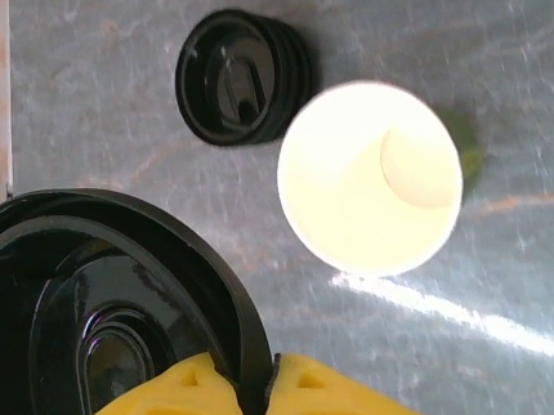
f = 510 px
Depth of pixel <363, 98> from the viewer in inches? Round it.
10 in

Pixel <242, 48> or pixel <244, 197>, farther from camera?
Pixel <244, 197>

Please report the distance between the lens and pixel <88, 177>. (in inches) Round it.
20 in

